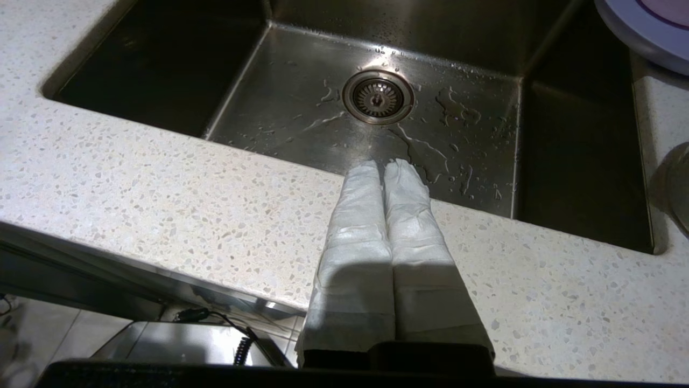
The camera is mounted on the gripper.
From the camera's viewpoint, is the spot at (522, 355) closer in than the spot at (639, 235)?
Yep
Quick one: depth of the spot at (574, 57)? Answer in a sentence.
The camera is 0.457m from the spot at (574, 57).
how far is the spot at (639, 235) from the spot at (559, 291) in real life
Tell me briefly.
About 0.104m.
